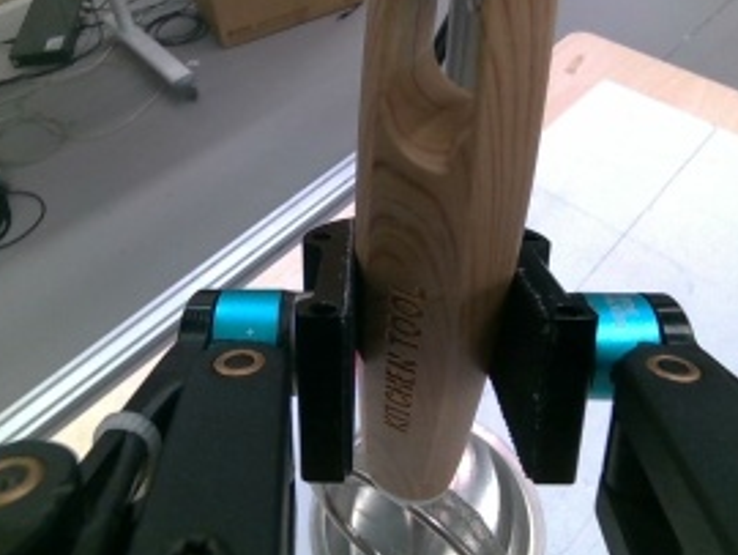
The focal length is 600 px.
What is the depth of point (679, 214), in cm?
53.7
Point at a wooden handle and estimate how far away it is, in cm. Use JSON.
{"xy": [449, 138], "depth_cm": 7.9}
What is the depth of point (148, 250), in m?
1.389
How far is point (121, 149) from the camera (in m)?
1.613
